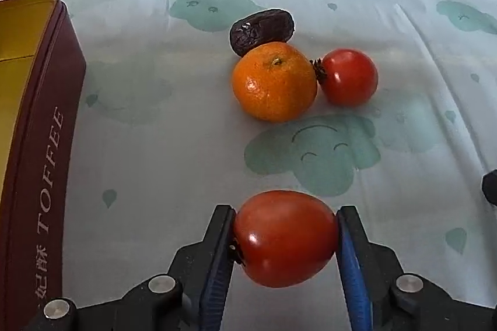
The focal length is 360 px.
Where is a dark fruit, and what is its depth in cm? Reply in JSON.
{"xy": [264, 27], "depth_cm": 18.2}
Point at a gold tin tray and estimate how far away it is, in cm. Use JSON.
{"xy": [11, 69], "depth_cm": 17.7}
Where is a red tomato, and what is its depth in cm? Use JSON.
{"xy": [283, 232], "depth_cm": 10.1}
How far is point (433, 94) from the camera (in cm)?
20.9
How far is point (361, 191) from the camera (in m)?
0.167
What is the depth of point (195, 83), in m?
0.190
